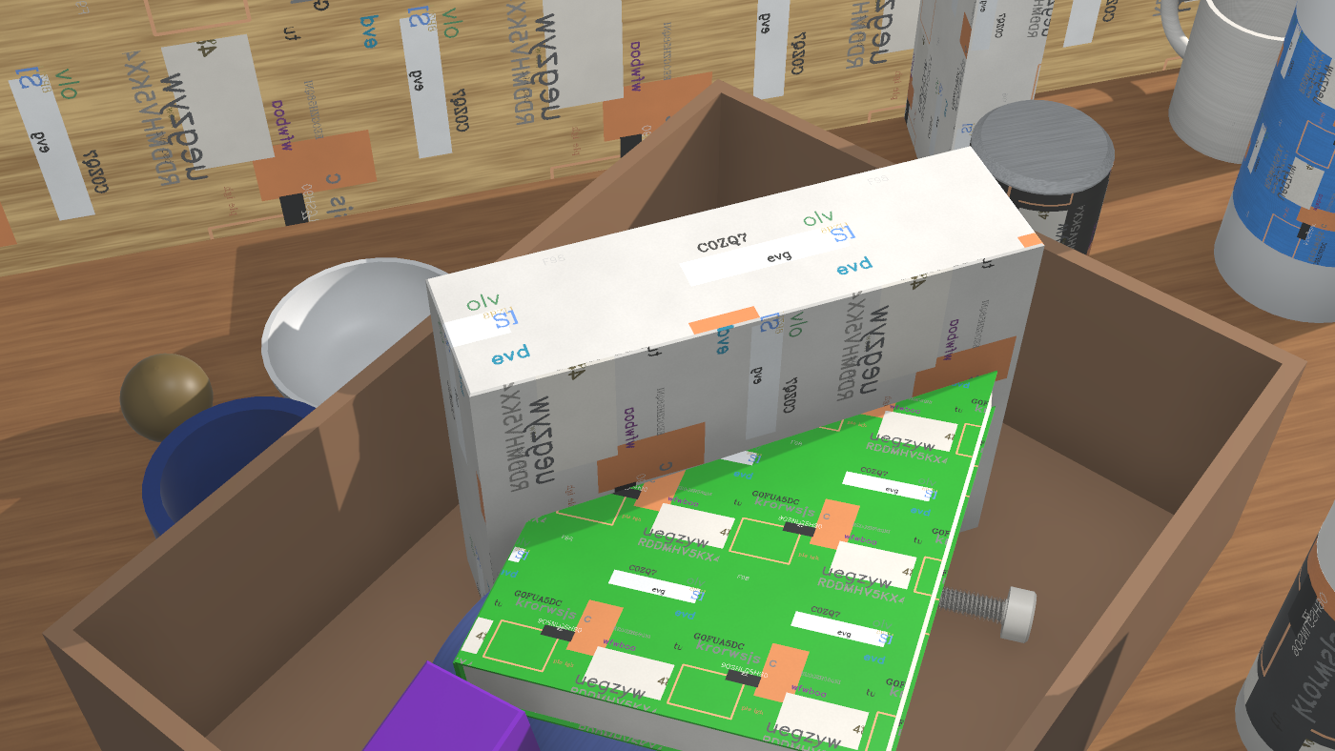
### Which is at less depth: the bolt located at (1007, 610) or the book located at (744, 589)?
It's the book.

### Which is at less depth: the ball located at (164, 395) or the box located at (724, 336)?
It's the box.

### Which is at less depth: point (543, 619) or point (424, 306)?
It's point (543, 619).

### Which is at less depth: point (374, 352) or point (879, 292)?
It's point (879, 292).

